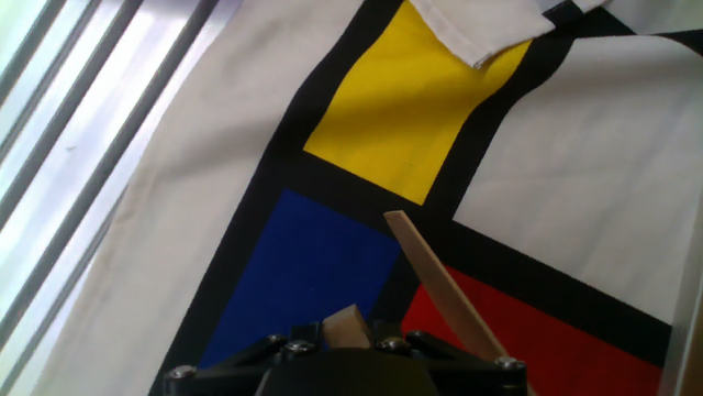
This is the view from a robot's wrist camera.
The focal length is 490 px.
From the viewpoint of this photo, the surface at (551,31) is 11.5 inches away.
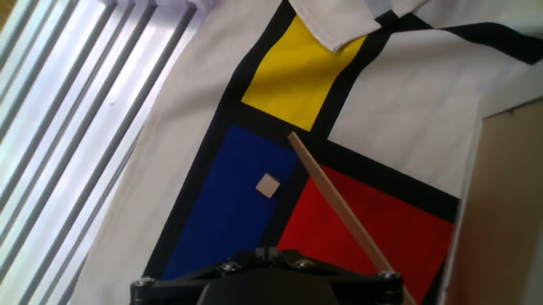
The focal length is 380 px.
From the viewpoint of this photo, the surface at (436,37) is 15.2 inches away.
